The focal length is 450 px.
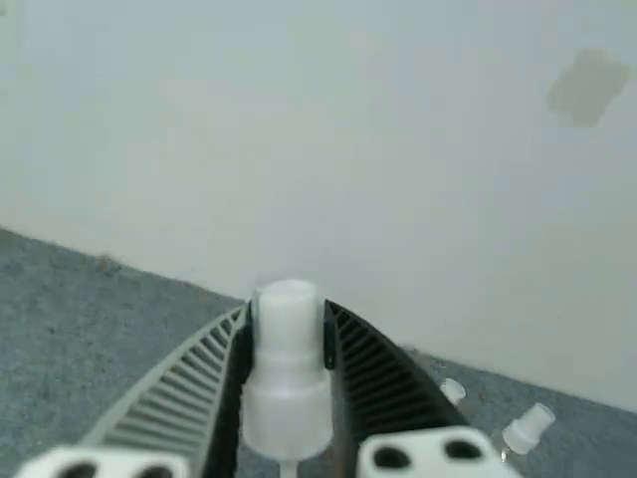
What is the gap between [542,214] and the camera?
0.44m

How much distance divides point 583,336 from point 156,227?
1.649 ft

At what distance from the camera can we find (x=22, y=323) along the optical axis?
402mm

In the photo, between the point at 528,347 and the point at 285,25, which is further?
the point at 528,347

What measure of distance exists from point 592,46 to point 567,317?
29.3 centimetres

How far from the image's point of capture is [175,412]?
0.08 metres

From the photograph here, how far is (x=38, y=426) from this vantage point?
0.34 metres

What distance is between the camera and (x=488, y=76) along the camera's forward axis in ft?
1.25

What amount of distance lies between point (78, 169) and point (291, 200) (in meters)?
0.23

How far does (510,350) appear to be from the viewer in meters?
0.55

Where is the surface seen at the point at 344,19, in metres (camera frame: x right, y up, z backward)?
(0.023, 0.185, -0.373)

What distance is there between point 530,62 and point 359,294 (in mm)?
288

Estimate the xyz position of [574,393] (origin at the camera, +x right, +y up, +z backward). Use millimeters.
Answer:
(324, -190, -567)

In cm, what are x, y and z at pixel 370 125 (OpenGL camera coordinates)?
(5.0, 10.9, -41.8)

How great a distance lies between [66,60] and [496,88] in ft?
1.29

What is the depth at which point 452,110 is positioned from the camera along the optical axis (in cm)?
40.0

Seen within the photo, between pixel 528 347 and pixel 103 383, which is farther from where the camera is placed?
pixel 528 347

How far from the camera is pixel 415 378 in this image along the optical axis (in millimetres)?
93

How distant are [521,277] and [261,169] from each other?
0.30m

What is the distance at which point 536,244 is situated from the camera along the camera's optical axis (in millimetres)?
462
